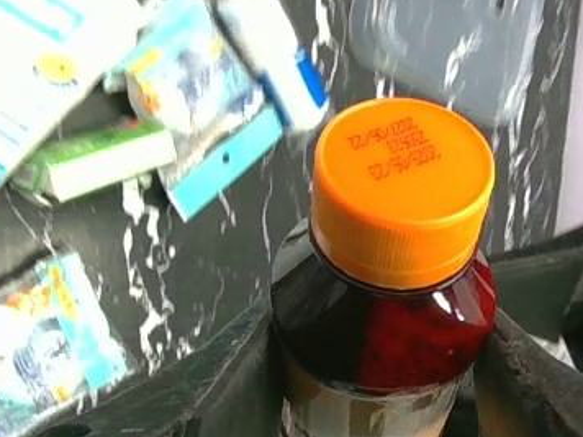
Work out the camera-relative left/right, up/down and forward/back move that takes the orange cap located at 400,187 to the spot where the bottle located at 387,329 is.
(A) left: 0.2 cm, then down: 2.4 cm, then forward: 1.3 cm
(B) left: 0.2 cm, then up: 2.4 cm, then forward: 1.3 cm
(A) left: 0.2 cm, then down: 2.4 cm, then forward: 1.3 cm
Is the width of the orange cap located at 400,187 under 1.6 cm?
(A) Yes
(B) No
(B) No
